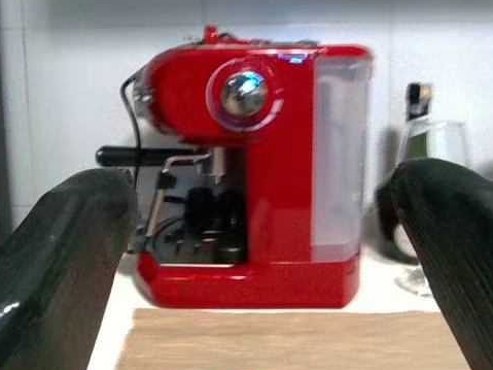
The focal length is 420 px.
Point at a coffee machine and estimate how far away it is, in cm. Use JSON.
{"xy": [269, 114], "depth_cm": 42.9}
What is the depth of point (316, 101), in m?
0.433
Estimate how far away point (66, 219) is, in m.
0.070
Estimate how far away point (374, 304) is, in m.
0.468
